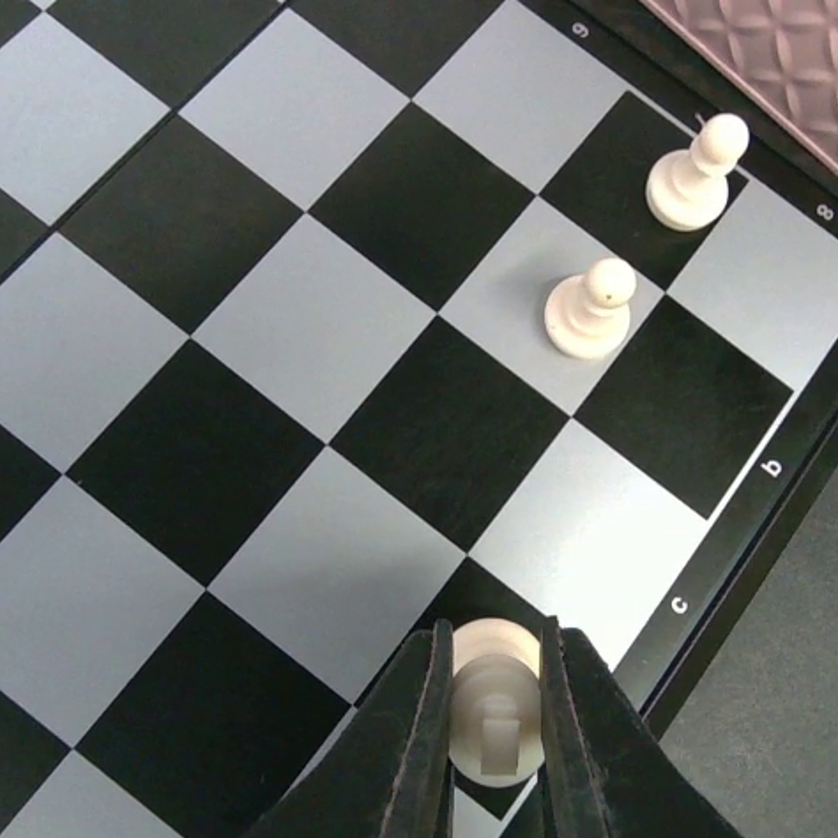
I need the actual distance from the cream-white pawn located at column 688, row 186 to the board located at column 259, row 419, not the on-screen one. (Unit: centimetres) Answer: 9.0 centimetres.
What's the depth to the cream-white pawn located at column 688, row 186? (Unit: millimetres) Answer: 130 millimetres.
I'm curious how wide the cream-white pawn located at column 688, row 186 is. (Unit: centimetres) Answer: 1.3 centimetres.
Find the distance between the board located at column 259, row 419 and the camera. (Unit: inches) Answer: 4.8 inches.
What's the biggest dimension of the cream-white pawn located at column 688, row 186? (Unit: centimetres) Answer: 2.2 centimetres.
